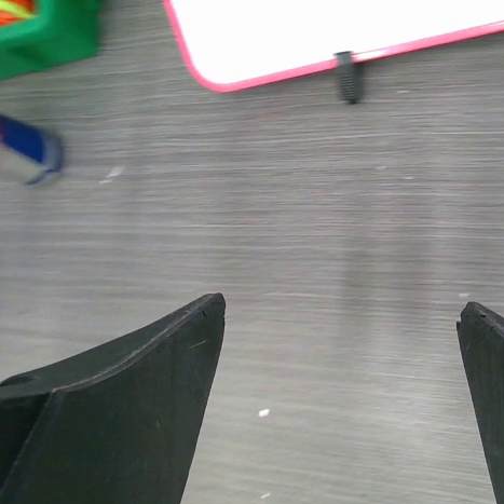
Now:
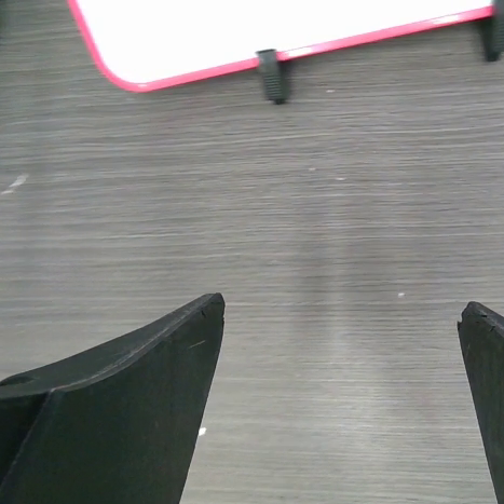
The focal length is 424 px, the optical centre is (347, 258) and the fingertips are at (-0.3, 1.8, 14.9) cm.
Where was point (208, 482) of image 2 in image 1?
[267, 462]
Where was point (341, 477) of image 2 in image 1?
[394, 470]
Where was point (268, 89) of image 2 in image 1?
[343, 89]
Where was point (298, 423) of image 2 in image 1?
[355, 414]
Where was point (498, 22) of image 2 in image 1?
out of view
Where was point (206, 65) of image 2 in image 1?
[285, 66]
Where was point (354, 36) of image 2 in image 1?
[428, 38]
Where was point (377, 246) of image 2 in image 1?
[441, 246]
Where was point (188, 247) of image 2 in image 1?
[259, 238]
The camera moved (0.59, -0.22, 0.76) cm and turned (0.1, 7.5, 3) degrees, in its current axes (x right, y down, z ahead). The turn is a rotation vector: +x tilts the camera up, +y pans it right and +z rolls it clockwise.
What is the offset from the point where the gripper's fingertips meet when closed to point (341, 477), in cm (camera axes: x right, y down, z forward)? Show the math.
Same point in image 1: (394, 470)
Lens distortion: small
Corrected for the turn = (394, 470) rotated by (-0.1, -7.5, -3) degrees = (349, 468)
Shift in y = 468 - 477 = -9 px, too small to triangulate
Depth ≈ 28.9 cm
Right of the camera ≈ -0.4 cm
Down from the camera ≈ 15.1 cm
Offset = (right, down, depth) - fingertips = (-0.4, 15.1, 28.9) - (-0.3, 1.8, 14.9) = (-0.1, 13.3, 14.0) cm
Would the fingertips close on that exact spot? no
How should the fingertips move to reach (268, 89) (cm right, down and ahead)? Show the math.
Same point in image 1: (343, 89)
Lens distortion: small, but the point shifts too little to triangulate reliably
Depth ≈ 27.8 cm
Right of the camera = (x - centre x) · depth / focal length = (268 - 347) · 27.8 / 424 = -5.2 cm
Down from the camera = (y - centre y) · depth / focal length = (89 - 258) · 27.8 / 424 = -11.1 cm
Offset = (right, down, depth) - fingertips = (-5.2, -11.1, 27.8) - (-0.3, 1.8, 14.9) = (-4.9, -12.9, 12.9) cm
Would the fingertips close on that exact spot? no
